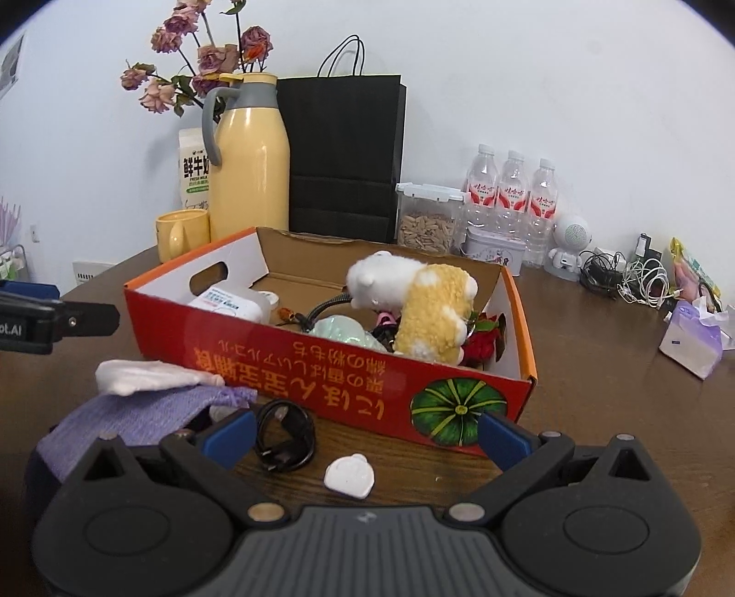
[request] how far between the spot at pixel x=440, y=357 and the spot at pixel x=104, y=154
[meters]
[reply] 1.182
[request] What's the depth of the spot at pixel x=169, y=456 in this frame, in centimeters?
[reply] 7.1
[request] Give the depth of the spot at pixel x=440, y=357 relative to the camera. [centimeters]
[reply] 25.9
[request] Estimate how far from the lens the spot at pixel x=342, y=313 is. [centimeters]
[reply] 38.4
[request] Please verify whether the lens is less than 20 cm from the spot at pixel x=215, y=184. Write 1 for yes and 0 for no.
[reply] 0
